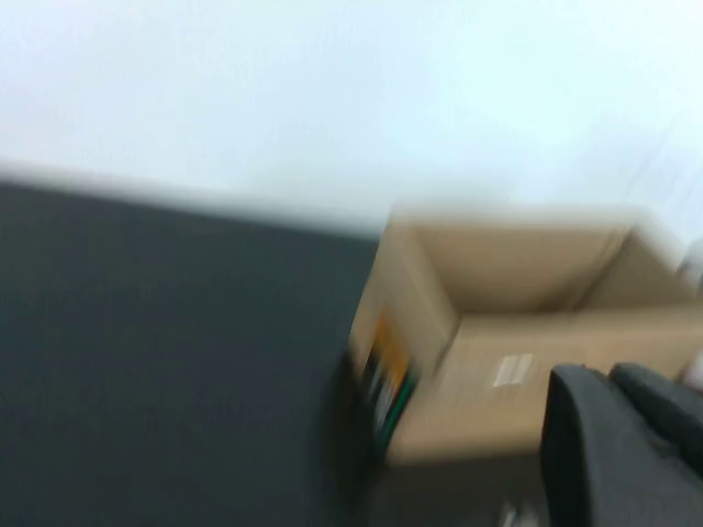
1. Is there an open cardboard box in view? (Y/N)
Y.
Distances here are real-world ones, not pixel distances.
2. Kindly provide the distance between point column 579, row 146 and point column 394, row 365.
Roughly 31.9 cm.
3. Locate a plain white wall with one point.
column 330, row 88
